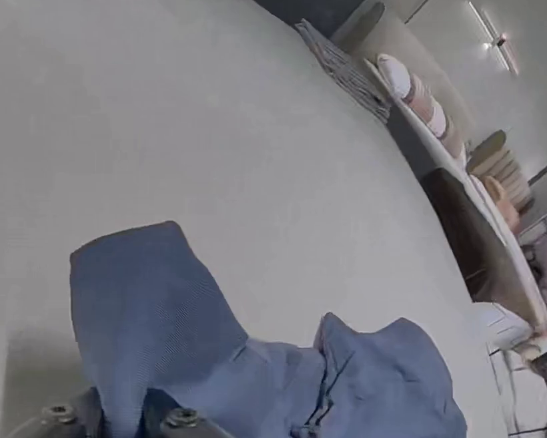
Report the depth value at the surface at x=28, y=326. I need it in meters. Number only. 0.158
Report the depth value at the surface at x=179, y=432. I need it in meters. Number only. 0.076
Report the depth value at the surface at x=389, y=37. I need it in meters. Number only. 2.833
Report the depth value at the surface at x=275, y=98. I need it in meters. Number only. 0.615
